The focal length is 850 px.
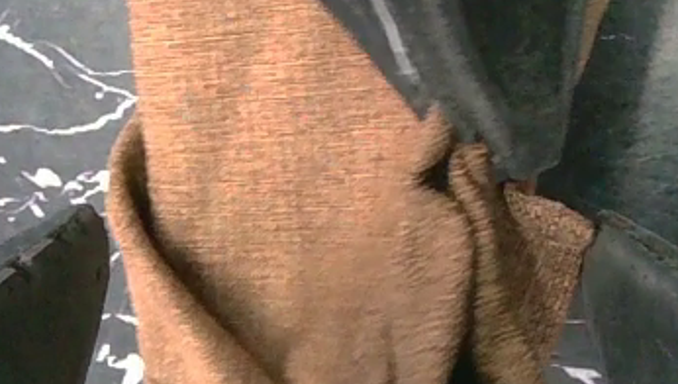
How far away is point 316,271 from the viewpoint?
202mm

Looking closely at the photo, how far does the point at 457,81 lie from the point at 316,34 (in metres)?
0.084

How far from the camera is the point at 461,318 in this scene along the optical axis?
0.126 meters

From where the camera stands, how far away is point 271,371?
0.198 meters

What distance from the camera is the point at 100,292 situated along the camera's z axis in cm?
14.9

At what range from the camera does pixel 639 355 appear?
12.0cm

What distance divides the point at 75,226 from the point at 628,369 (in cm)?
8.7

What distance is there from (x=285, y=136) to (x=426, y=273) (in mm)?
80

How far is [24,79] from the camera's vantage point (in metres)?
0.248

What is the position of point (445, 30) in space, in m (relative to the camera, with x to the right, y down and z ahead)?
(0.014, -0.021, 0.107)

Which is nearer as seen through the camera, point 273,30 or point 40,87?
point 273,30

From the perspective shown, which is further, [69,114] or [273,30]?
[69,114]

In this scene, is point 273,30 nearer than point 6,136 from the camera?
Yes

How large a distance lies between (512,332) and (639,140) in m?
0.076

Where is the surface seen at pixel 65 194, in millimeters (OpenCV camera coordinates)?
(-80, 1, 251)

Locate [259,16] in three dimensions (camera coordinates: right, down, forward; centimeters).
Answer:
(-1.9, -4.1, 19.8)

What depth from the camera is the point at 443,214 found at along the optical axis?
12.8 cm

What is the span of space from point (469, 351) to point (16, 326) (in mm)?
63

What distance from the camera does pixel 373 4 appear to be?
11.3 centimetres

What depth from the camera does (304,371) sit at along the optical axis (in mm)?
195
